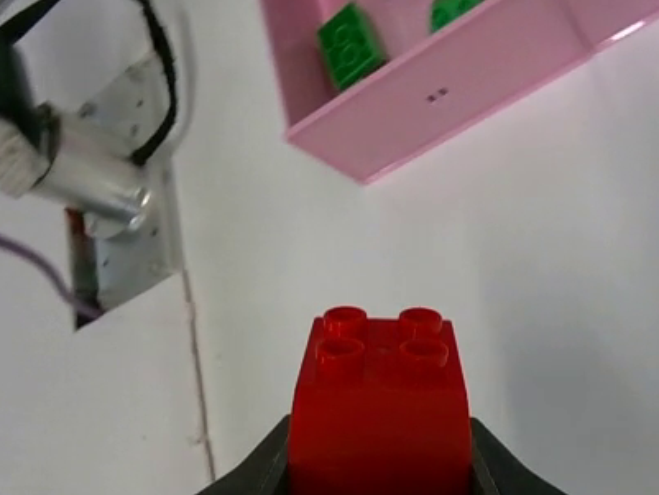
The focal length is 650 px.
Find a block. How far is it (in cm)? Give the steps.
Pixel: (382, 418)
Edge pixels: (292, 425), (469, 429)
Size in pixels = √((469 − 292)² + (429 − 425)²) = 177 px
True size ≈ 3.1 cm
Distance = focal length × true size / size in pixels = 650 × 3.1 / 177 = 11.4 cm
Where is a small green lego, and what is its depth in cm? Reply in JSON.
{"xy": [352, 48], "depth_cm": 39.3}
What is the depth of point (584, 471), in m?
0.305
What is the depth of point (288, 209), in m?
0.433
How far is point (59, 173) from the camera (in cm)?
45.2
